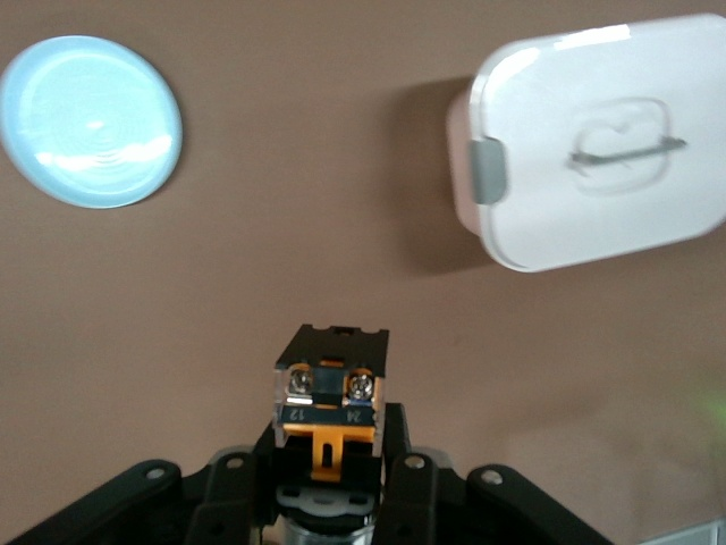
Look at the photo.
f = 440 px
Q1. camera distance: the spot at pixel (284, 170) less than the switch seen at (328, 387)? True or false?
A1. false

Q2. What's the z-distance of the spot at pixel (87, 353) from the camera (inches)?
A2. 22.5 in

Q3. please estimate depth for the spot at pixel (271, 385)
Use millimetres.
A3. 628 mm

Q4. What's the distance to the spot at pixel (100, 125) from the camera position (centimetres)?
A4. 50.9 cm

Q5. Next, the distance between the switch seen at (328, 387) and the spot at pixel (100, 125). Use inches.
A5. 21.0 in

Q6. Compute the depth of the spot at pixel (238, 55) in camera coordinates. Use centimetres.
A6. 52.2 cm

